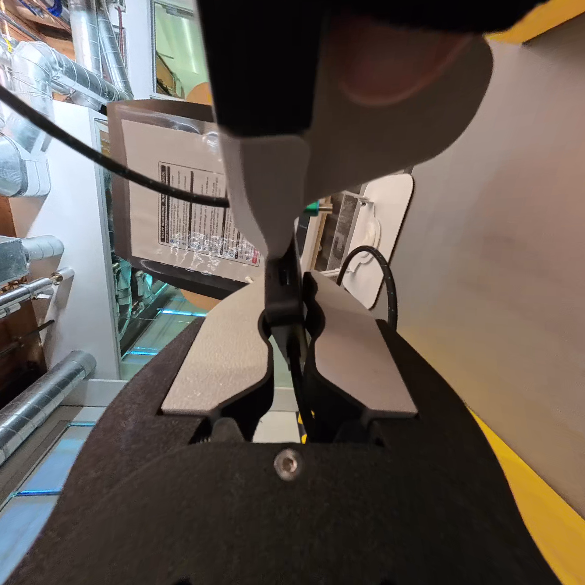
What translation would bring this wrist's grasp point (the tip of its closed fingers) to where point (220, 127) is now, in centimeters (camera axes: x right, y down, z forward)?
(-1.0, -1.7, -10.5)

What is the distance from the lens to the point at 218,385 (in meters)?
0.069

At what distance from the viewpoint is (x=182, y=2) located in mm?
2836

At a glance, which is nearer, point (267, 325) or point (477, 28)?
point (477, 28)

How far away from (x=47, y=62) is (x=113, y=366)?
2.943m

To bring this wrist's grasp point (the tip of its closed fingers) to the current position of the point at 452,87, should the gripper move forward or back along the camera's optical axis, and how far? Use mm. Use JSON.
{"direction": "back", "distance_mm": 95}

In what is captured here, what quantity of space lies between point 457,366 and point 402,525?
0.849ft

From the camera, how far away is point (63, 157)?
2182 mm

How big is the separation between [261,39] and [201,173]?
0.391 meters

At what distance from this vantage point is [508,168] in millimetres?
224

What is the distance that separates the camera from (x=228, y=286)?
1.389ft

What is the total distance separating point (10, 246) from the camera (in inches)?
75.00

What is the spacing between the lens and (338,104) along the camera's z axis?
0.045 meters

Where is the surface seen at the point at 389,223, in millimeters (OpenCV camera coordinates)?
(158, -112, 401)

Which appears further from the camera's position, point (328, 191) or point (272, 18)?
point (328, 191)

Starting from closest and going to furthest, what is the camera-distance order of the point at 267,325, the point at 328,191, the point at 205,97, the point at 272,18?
the point at 272,18 < the point at 328,191 < the point at 267,325 < the point at 205,97

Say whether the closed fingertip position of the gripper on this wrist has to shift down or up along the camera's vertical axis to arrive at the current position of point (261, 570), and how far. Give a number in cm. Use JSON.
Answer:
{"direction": "down", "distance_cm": 5.1}

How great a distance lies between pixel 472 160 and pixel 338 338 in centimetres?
29.8

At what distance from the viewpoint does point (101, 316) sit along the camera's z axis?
9.136 ft

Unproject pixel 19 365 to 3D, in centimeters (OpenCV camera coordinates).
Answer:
(-315.6, 84.3, 283.6)

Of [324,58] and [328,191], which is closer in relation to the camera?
[324,58]

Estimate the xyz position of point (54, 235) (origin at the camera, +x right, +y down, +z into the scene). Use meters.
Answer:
(-2.341, -0.564, 2.410)

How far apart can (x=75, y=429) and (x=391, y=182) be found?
158.93 inches

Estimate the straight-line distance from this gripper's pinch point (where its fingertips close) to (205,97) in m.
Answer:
0.347

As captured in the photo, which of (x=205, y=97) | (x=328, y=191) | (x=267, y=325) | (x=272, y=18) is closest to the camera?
(x=272, y=18)

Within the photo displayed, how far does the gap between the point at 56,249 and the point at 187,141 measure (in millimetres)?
2958

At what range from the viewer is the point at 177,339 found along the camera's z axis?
83mm
